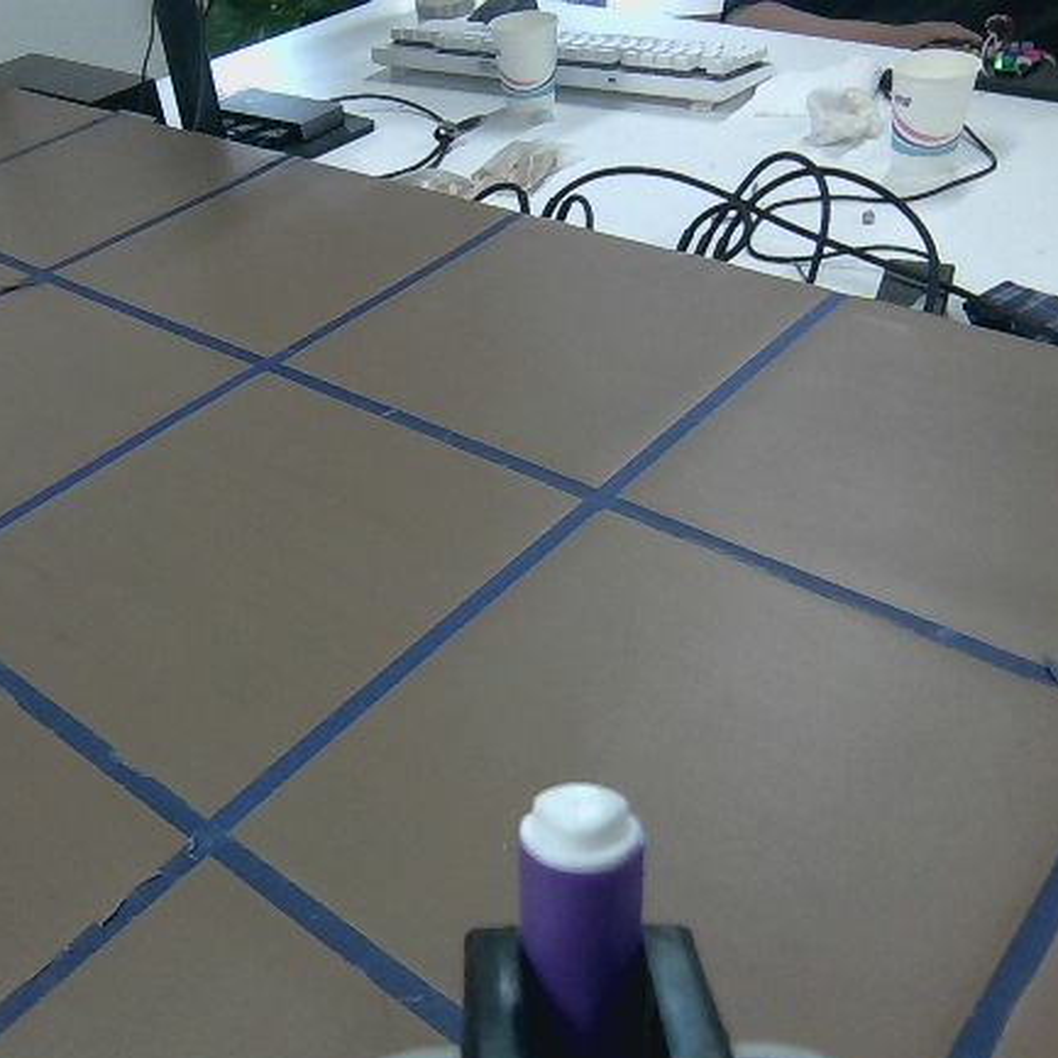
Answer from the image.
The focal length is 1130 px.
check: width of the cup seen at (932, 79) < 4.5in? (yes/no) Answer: yes
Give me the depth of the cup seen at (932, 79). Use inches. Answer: about 36.0in
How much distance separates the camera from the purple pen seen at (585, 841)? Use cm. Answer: about 13.3cm
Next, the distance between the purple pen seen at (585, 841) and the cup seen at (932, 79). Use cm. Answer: about 96.3cm
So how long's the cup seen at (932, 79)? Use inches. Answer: about 3.7in
